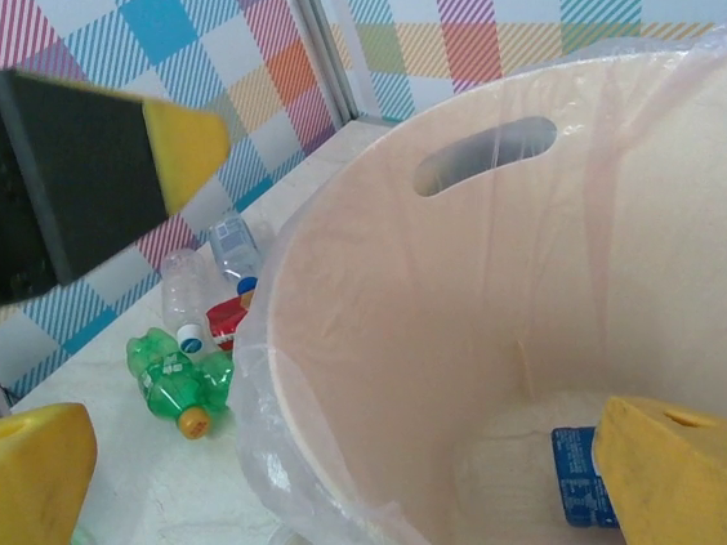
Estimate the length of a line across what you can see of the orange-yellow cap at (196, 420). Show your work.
Actual size ≈ 3.0 cm
Edge pixels: (183, 434), (205, 411)
Size in the image = √((205 - 183)² + (434 - 411)²) = 32 px
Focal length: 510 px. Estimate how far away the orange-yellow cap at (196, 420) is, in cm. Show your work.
Depth = focal length · actual size / size in the image = 510 · 3.0 / 32 = 47.8 cm
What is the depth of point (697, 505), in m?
0.069
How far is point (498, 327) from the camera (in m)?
0.387
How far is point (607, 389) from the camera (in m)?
0.418
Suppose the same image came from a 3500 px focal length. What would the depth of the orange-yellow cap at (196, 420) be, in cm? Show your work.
Depth = focal length · actual size / size in the image = 3500 · 3.0 / 32 = 328.1 cm
